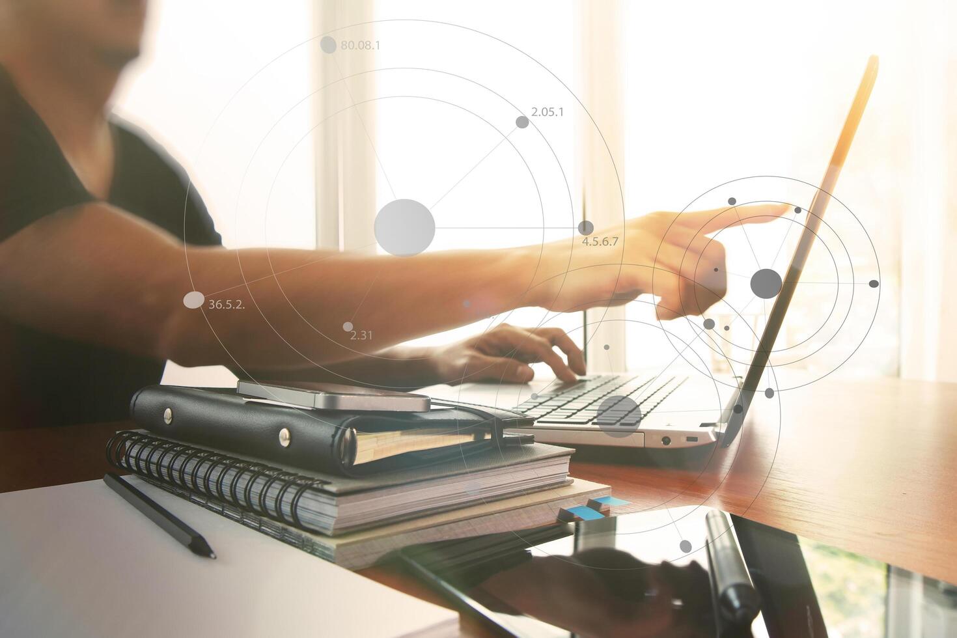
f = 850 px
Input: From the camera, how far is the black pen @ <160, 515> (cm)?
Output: 39
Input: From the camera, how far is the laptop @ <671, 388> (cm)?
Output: 45
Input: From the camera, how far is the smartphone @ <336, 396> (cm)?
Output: 39
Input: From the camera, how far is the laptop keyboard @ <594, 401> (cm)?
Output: 47
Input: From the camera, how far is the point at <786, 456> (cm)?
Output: 46
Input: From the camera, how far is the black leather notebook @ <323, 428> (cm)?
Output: 37
